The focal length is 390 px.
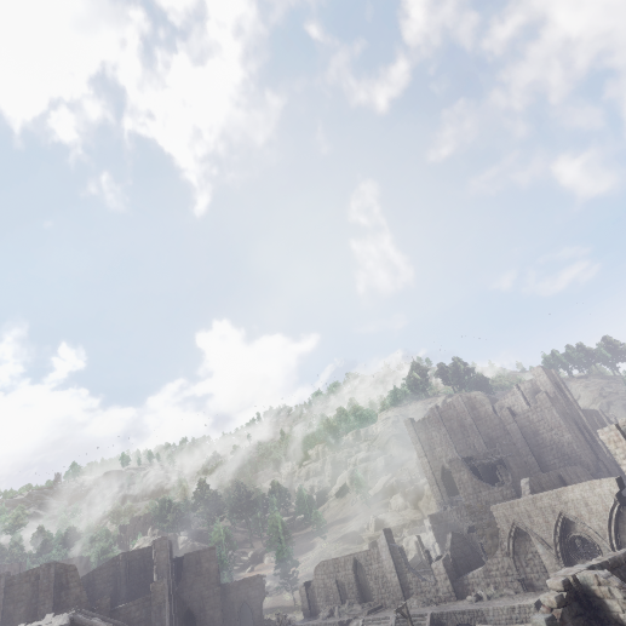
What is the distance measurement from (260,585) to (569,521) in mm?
39730

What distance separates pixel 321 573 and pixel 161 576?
1792cm

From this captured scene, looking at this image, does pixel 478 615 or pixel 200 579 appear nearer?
pixel 478 615

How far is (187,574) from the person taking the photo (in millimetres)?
50085

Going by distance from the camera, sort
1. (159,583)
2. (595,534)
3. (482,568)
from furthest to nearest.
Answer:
(159,583), (482,568), (595,534)

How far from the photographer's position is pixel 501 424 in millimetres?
53827

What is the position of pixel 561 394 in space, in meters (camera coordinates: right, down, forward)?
(32.27, 10.78, 54.18)

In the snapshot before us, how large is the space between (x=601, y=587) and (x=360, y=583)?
30191 mm

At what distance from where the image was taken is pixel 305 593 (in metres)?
46.9

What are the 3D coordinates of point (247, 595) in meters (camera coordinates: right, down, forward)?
(-8.85, 36.85, 51.14)

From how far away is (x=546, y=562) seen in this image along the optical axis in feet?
101

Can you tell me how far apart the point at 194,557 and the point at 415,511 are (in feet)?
152

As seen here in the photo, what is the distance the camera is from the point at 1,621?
34198 mm

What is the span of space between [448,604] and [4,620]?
131 ft

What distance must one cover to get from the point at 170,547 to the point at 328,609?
20075mm

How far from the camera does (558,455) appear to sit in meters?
48.8

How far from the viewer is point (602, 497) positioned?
28.0 m

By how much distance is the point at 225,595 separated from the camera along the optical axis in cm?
5070

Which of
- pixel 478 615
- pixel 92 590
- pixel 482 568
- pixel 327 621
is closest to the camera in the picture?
pixel 478 615

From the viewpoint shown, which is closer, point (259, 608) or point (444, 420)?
point (259, 608)

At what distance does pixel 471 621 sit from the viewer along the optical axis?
30.7 metres

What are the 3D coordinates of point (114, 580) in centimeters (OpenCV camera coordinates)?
(-2359, 3158, 4487)

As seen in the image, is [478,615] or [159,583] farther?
[159,583]
